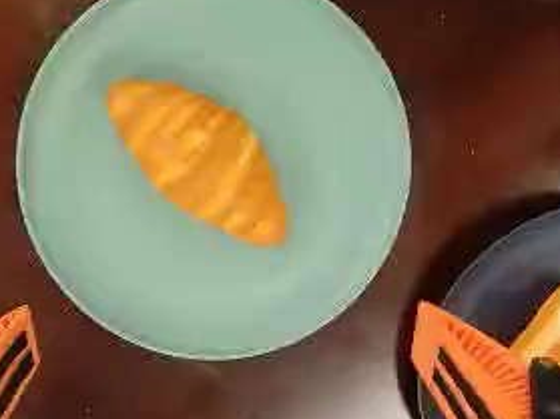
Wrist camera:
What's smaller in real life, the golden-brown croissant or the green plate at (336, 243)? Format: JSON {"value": "golden-brown croissant"}
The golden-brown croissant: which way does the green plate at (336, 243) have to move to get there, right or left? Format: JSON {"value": "left"}
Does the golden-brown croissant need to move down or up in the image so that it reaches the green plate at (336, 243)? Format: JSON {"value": "down"}
